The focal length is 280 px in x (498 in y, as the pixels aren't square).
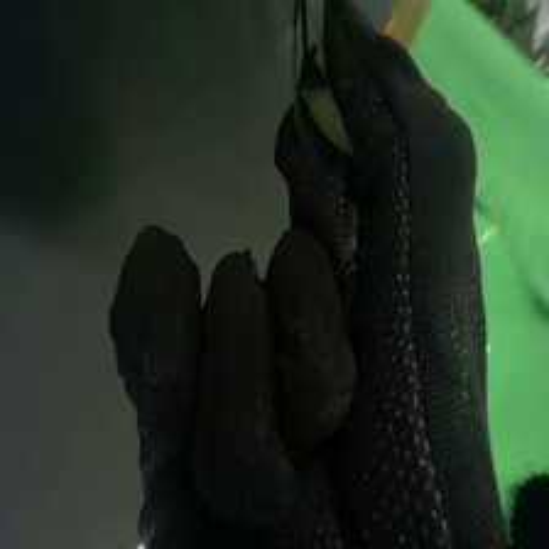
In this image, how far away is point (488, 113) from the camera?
1071 millimetres

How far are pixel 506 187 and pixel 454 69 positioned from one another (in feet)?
1.081

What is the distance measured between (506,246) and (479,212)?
11.2cm

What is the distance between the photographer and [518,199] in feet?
3.322

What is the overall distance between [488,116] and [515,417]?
0.640 m

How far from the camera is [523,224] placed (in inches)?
39.36

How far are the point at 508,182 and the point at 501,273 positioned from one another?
19.6cm

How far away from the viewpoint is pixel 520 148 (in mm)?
1030

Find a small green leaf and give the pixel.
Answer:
[322,116]

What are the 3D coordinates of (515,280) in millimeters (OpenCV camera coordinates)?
(869, 16, 998)

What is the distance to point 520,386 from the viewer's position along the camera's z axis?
973 mm

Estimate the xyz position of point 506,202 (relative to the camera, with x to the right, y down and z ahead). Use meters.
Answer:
(0.853, -0.148, 1.022)

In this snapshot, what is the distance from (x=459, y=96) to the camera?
43.55 inches

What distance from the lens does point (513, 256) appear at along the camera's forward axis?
39.50 inches

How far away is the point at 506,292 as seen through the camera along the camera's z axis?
3.295ft
